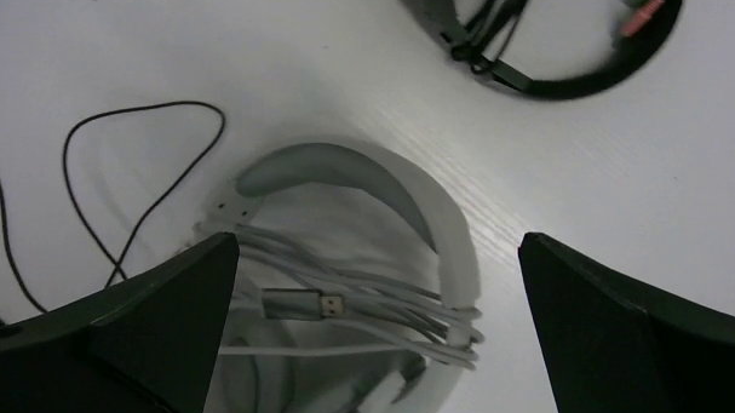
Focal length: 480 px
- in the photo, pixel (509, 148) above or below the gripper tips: above
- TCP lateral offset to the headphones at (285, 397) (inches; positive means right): -2
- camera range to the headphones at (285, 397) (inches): 11
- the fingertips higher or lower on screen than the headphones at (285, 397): higher
